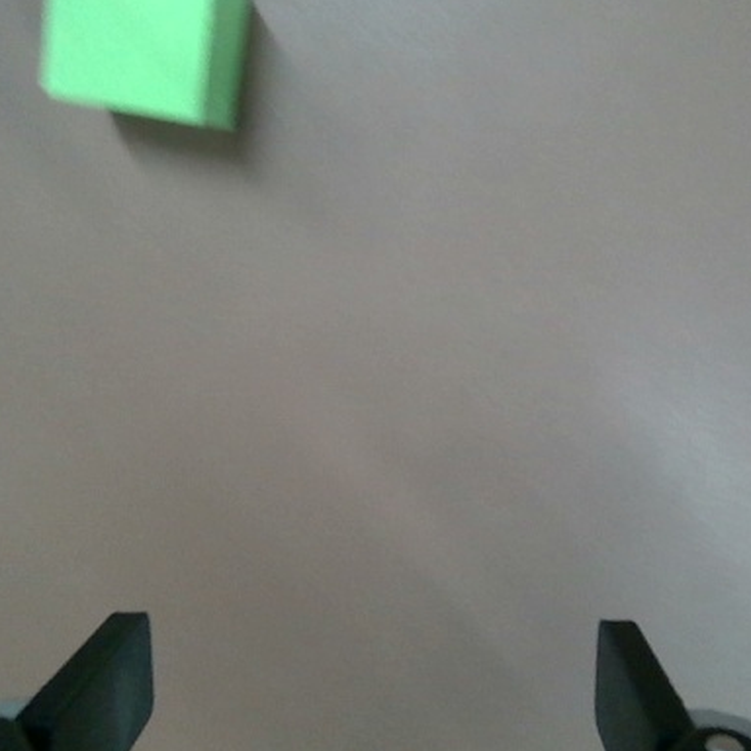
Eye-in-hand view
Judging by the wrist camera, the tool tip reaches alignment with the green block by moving up.
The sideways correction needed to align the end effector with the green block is 3.7 in to the left.
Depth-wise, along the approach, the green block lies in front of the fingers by 5.3 in.
